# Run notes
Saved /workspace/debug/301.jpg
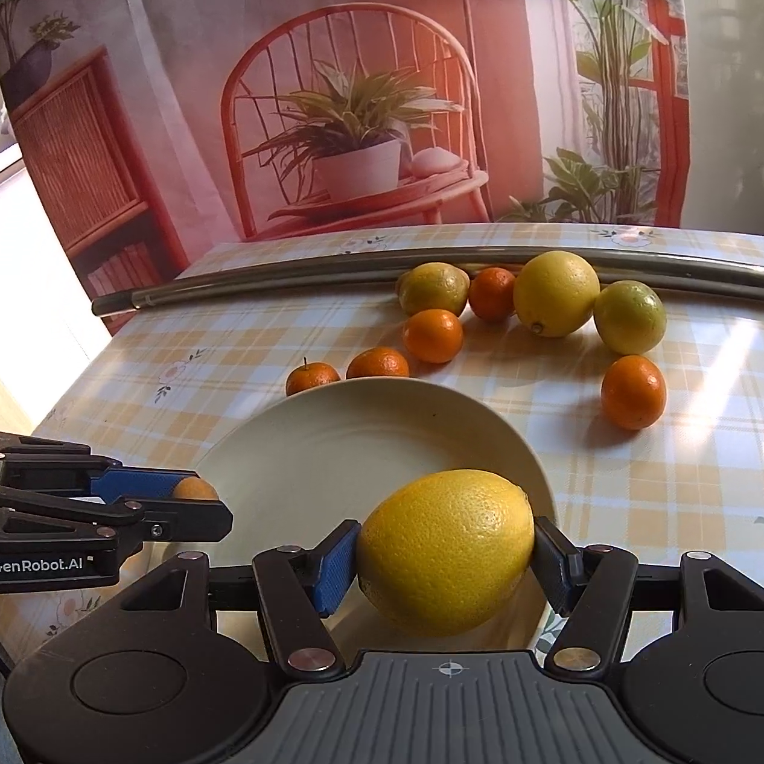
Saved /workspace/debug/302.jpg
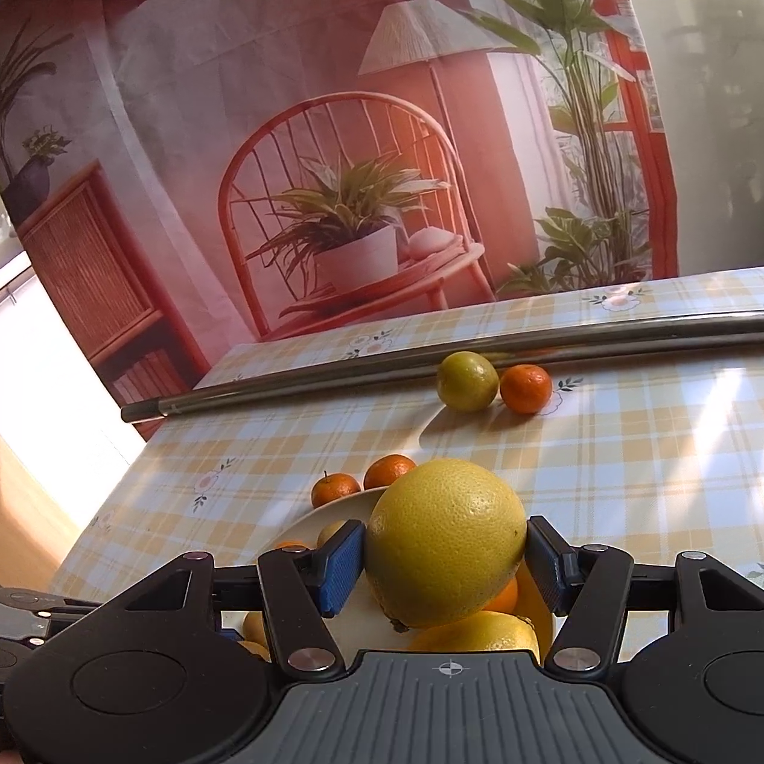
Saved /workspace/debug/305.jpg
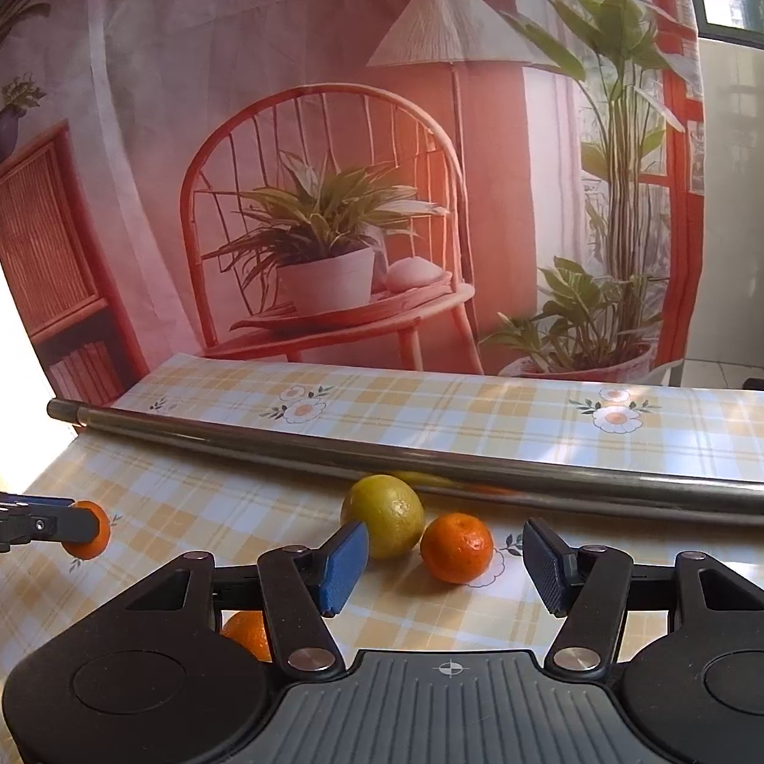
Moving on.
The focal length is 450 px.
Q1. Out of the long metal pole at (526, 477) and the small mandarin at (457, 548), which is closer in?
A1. small mandarin

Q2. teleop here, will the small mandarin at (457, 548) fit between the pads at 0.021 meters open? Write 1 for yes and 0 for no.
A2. 0

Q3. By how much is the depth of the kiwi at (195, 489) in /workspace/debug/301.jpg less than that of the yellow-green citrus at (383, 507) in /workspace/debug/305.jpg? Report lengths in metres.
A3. 0.051

